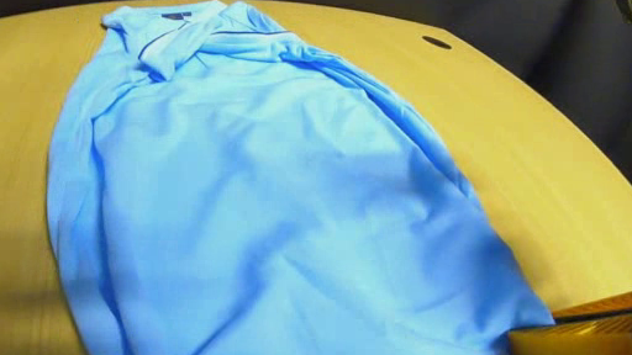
(1) Quick one: pixel (110, 192) or pixel (49, 64), which is farther out from the camera?
Solution: Pixel (49, 64) sits farther back.
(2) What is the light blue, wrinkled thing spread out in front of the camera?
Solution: A shirt
(3) Give me the depth of the collar located at (179, 35). Roughly is fine.
Solution: It's roughly 35 centimetres from the lens.
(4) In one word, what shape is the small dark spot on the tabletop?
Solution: Oval
(5) i need the depth for the shirt located at (261, 238)
Roughly is fine.
Solution: Roughly 19 centimetres from the viewpoint.
(6) Not the pixel distance, the real one: how far is pixel (110, 192) from the shirt located at (261, 238)? Roughly is fine.
Solution: They're about 8 centimetres apart.
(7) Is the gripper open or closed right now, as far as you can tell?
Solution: I can't tell, because only part of the gripper shows at the edge of the view.
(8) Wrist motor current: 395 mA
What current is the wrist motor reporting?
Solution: 395 mA
